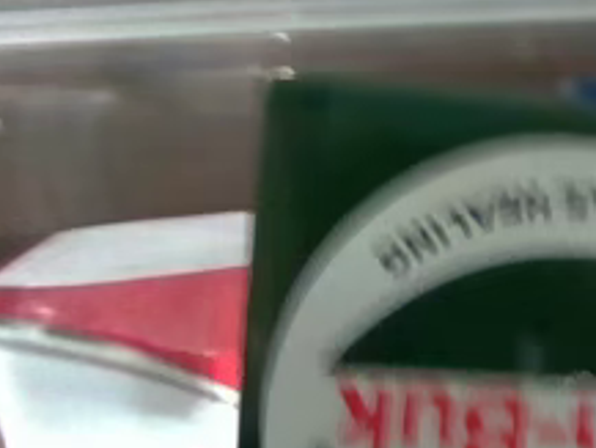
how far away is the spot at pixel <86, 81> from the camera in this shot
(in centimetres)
15.3
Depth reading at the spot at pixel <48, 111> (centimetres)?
15.5
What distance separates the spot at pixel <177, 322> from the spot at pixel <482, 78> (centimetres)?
5.9
